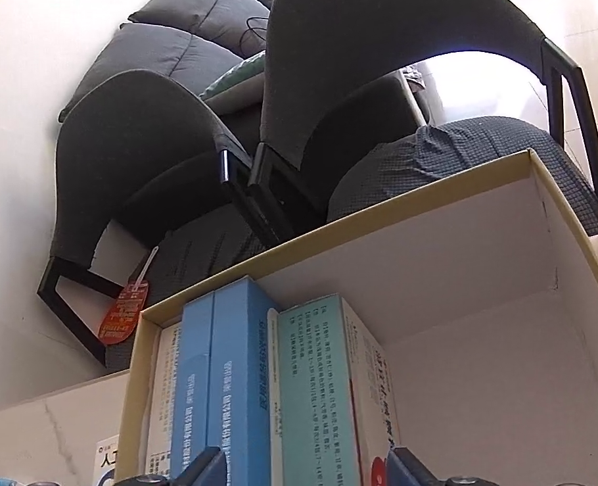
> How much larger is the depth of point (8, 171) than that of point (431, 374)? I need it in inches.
Around 27.1 in, I think.
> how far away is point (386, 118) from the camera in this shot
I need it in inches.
About 38.7 in from the camera.
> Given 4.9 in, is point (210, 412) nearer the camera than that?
No.
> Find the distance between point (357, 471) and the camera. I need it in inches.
Roughly 7.7 in from the viewpoint.
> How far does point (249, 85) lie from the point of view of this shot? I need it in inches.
Looks like 40.5 in.
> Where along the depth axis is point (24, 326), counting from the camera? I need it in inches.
Estimated at 35.3 in.
